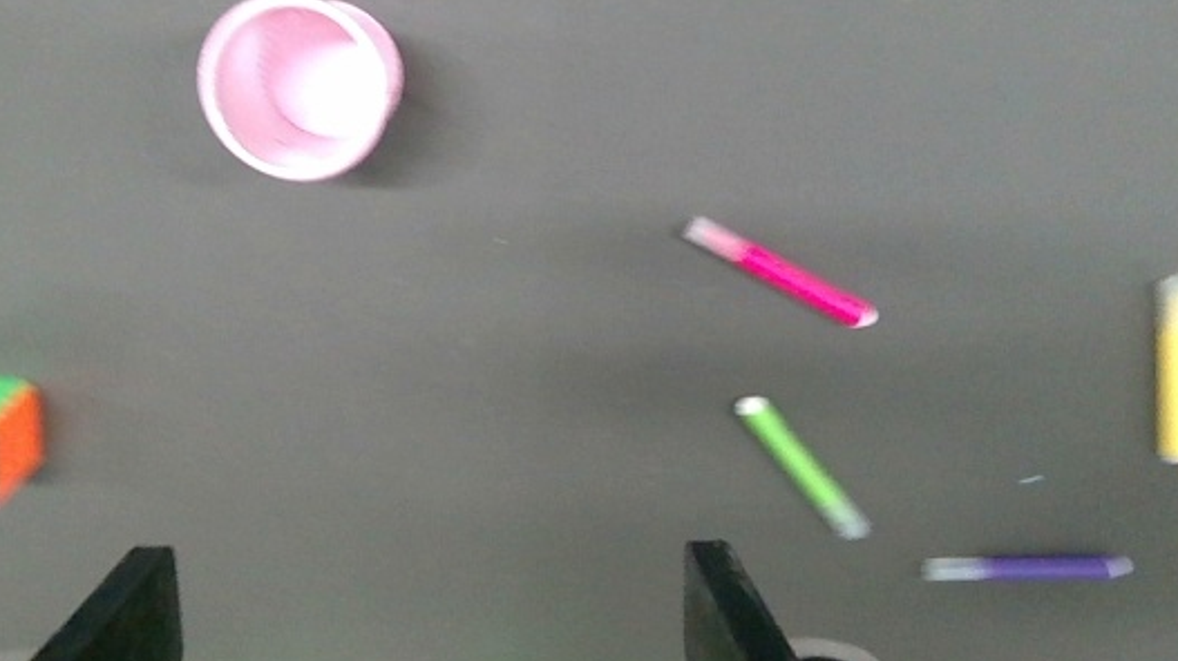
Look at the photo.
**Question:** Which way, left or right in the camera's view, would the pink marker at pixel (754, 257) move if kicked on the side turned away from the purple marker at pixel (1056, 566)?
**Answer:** right

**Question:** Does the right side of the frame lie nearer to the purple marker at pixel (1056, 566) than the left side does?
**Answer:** yes

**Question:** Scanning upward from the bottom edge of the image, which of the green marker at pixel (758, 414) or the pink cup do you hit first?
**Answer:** the green marker

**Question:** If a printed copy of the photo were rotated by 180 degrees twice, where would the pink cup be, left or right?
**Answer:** left

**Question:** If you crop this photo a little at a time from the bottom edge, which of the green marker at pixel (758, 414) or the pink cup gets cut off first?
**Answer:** the green marker

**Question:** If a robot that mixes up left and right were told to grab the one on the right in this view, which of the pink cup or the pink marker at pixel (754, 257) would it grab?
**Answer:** the pink cup

